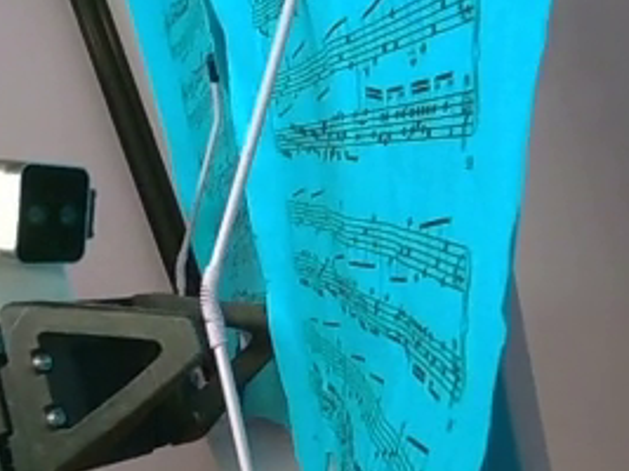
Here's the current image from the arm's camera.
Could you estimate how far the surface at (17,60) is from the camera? 94.2 centimeters
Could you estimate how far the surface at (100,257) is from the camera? 99.3 centimeters
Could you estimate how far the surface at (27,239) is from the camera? 35.5 centimeters
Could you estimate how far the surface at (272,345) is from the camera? 32.6 centimeters
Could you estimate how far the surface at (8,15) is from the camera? 93.9 centimeters
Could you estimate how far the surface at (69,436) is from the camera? 31.5 centimeters
